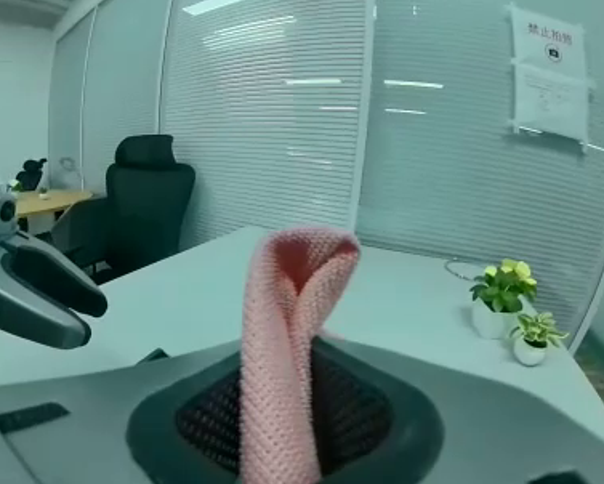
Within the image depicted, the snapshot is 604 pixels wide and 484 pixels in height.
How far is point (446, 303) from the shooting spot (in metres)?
0.521

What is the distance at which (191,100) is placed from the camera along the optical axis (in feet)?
3.178

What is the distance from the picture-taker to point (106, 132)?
1.267 meters

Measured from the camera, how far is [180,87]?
967 millimetres

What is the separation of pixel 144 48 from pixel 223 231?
45.99 inches

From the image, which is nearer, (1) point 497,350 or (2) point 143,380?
(2) point 143,380

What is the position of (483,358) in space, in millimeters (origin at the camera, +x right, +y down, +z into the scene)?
(312, 208, 352)

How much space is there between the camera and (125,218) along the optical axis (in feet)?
3.330

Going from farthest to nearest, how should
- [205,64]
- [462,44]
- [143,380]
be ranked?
[205,64], [462,44], [143,380]

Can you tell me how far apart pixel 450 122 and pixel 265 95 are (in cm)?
69.6

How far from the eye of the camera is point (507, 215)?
690 millimetres

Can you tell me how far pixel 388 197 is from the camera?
821mm

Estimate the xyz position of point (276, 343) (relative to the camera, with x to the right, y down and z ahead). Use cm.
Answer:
(-0.9, 3.5, 8.0)

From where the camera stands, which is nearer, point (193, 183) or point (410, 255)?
point (410, 255)

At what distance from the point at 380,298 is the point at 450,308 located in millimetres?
166

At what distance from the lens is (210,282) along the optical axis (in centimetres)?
54.1

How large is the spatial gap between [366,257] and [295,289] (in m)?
0.700

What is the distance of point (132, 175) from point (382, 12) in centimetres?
127.6

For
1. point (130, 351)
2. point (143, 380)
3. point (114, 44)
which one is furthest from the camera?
point (114, 44)

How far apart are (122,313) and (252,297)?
1.462 feet

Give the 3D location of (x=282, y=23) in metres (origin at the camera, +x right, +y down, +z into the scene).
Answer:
(-0.071, -0.854, 0.728)

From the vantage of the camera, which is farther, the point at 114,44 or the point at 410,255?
the point at 114,44

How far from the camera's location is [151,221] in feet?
3.316
